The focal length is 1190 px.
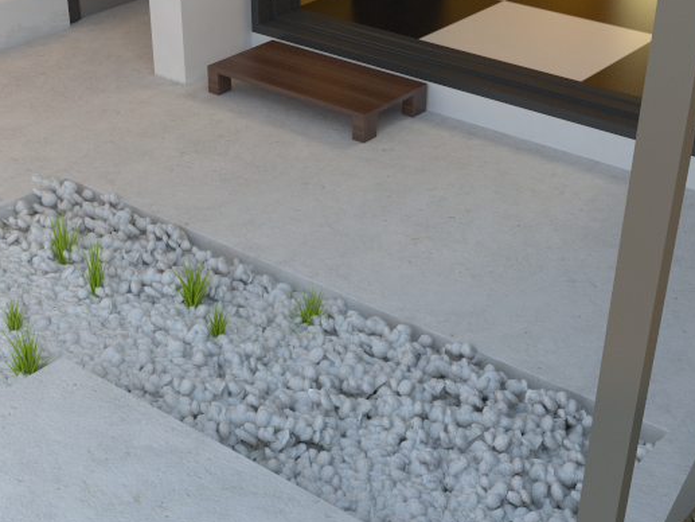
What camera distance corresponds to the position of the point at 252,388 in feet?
8.83

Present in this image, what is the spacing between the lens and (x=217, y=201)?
11.6ft

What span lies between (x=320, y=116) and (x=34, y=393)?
1.81 meters

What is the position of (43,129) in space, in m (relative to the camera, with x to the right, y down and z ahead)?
(-1.02, -0.44, 3.97)

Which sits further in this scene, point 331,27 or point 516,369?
point 331,27

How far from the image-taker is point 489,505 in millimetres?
2374

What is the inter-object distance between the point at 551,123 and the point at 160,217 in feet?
4.27

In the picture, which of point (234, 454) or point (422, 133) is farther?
point (422, 133)

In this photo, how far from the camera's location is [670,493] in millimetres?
2321

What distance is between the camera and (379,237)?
11.0ft

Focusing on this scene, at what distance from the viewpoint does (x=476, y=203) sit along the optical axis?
3529mm

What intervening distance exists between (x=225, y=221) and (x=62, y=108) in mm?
1050

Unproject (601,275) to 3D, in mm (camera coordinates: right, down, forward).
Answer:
(672, 39, 3173)

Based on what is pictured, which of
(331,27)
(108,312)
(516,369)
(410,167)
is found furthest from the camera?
(331,27)

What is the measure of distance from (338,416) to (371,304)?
450 mm

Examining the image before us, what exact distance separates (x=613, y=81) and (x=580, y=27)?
0.54 metres

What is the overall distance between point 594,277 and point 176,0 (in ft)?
6.17

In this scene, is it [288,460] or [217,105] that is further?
[217,105]

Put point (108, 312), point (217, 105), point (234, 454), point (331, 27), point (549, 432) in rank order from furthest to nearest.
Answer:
point (331, 27), point (217, 105), point (108, 312), point (549, 432), point (234, 454)

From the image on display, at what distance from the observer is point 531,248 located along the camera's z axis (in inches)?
130

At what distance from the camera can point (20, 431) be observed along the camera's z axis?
2.46m

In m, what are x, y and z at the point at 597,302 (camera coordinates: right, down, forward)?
(0.64, 0.11, 3.05)

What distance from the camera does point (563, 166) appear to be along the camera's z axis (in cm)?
376
